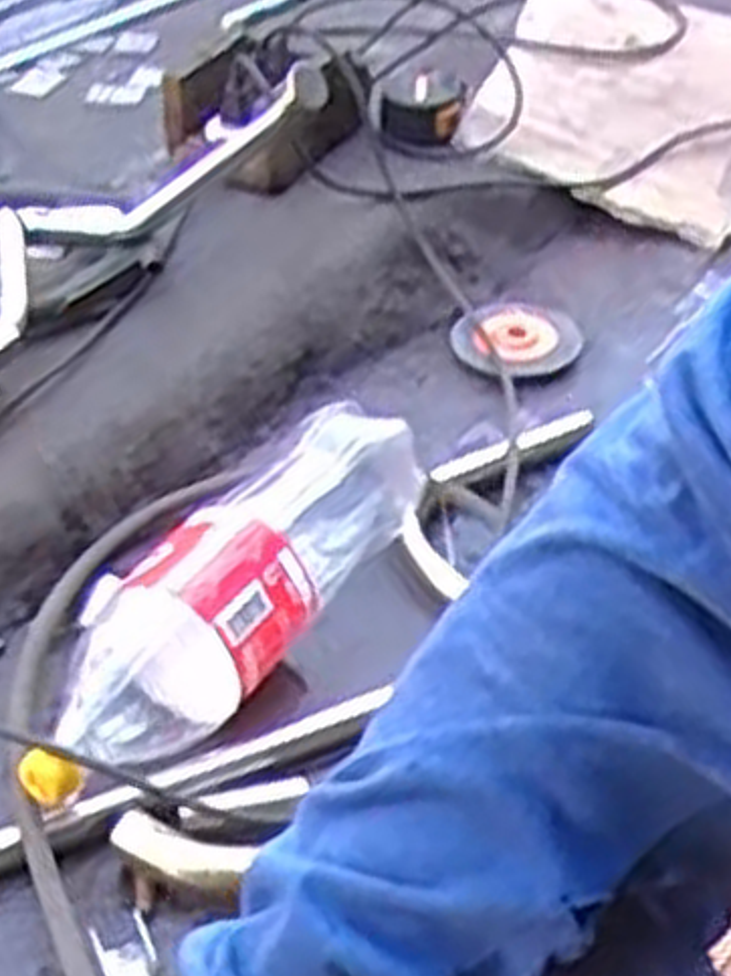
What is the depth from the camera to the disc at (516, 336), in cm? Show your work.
Edges: (449, 332), (584, 347)
Actual size parallel to the image plane ~ 10.6 cm
Size in pixels = sqrt((584 - 449)**2 + (347 - 332)**2) = 136 px
Focal length ~ 1520 px
Depth = focal length * actual size / size in pixels = 1520 * 10.6 / 136 = 118.5 cm
